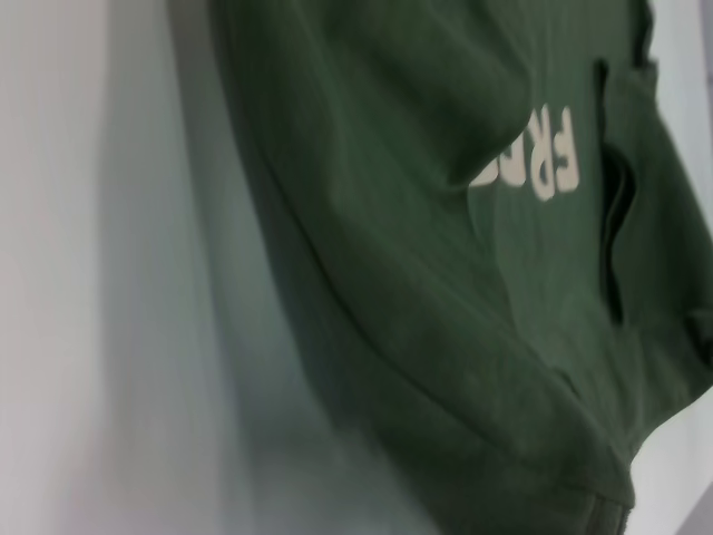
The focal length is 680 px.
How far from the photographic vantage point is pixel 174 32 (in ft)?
0.560

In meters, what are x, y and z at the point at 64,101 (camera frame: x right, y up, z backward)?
(-0.061, 0.037, -0.148)

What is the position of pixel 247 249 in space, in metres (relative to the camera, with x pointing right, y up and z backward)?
(-0.028, 0.006, -0.187)

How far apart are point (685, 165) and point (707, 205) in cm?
9.5

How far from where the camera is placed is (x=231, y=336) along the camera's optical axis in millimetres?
182

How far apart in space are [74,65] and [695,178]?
641mm

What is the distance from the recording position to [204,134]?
177 millimetres

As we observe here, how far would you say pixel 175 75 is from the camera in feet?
0.561

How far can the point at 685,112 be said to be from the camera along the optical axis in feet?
2.110

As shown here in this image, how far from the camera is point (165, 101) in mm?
168

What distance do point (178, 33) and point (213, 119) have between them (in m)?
0.022

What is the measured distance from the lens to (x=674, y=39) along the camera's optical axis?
0.622 metres

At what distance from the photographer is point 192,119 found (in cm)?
17.5
